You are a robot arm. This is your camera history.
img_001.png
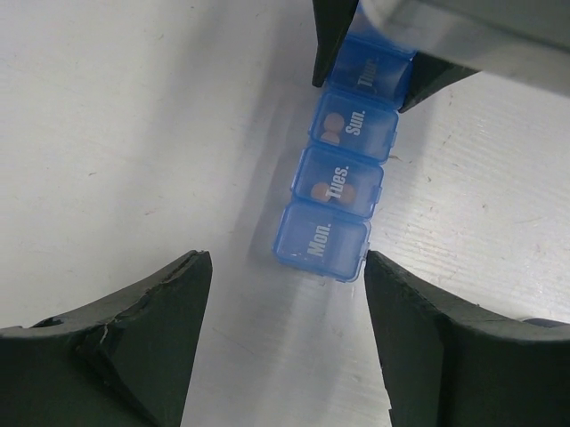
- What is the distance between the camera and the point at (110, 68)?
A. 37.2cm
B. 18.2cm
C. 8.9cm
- B. 18.2cm
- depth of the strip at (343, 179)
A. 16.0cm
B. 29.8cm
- A. 16.0cm
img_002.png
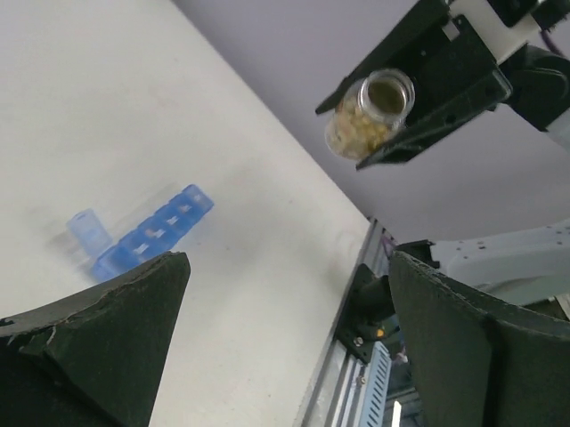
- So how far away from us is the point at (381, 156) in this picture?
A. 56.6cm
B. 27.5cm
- B. 27.5cm
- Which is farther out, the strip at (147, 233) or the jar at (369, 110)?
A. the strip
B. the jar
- A. the strip
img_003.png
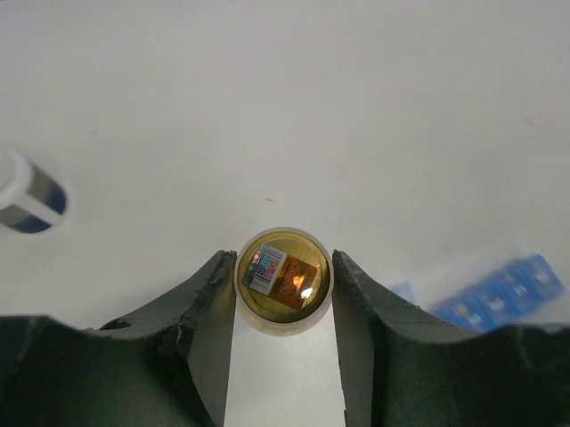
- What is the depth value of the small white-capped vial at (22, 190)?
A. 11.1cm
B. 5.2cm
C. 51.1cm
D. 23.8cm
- D. 23.8cm
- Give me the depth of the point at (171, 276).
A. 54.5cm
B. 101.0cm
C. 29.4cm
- C. 29.4cm
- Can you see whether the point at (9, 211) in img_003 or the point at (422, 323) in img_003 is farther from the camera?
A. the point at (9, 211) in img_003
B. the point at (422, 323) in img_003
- A. the point at (9, 211) in img_003
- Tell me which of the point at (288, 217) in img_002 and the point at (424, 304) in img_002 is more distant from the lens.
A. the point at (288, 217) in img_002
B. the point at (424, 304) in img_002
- A. the point at (288, 217) in img_002
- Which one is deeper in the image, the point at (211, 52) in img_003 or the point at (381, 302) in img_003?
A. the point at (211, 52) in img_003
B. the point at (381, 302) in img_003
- A. the point at (211, 52) in img_003
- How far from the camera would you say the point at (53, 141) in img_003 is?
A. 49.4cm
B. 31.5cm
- B. 31.5cm
